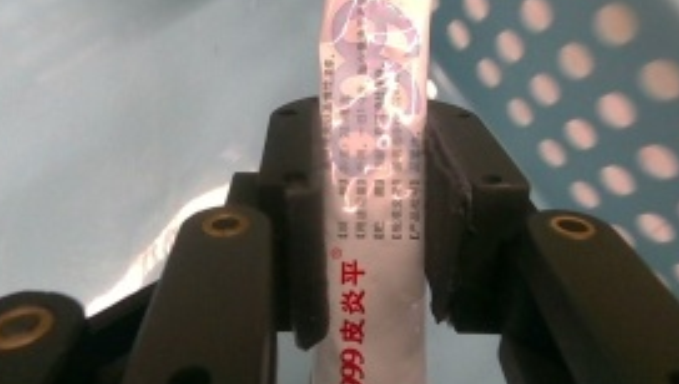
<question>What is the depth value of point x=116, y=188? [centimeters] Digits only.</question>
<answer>16.8</answer>
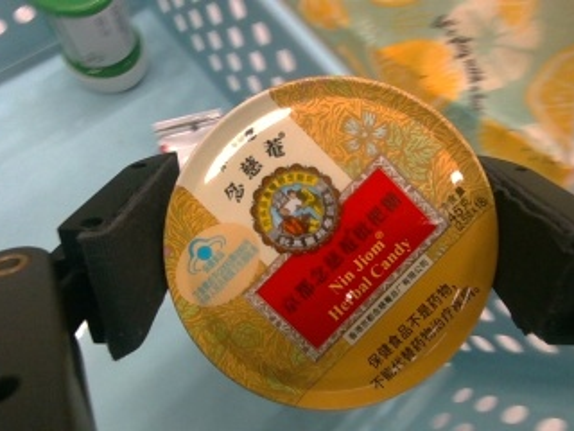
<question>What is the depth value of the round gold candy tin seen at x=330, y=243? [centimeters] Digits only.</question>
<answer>7.5</answer>
